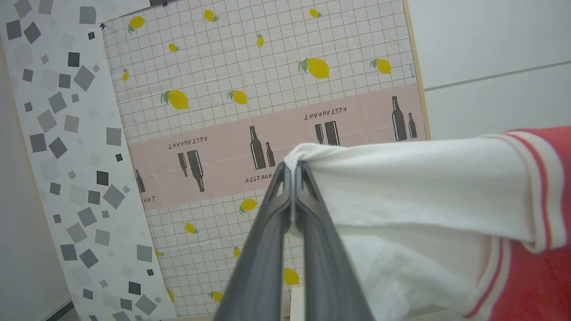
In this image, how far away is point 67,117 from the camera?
94.0 cm

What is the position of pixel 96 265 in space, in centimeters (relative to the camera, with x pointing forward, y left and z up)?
(101.6, 91.7, -55.1)

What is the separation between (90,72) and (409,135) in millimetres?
1382

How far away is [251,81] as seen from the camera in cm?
89.0

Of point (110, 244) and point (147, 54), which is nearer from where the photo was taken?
point (147, 54)

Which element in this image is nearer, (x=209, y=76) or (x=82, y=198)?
(x=209, y=76)

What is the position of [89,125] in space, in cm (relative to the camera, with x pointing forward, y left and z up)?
(93.9, 86.5, 12.4)

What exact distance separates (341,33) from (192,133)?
2.402 ft

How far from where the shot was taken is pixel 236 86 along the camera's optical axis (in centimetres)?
89.4

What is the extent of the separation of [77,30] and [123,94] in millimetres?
352

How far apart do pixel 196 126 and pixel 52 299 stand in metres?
1.568

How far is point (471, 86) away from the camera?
1.021 meters

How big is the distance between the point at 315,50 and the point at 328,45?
0.057 metres

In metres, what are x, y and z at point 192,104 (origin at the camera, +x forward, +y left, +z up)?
(0.909, 0.382, 0.203)

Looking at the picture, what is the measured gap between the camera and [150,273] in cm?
100.2

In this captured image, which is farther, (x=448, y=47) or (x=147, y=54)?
(x=448, y=47)

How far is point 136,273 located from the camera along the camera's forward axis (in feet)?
3.300

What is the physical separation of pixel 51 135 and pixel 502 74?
84.75 inches

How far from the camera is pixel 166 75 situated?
90.2 cm

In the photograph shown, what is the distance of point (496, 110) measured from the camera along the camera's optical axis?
1.025 m

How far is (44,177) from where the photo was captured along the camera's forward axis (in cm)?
97.9
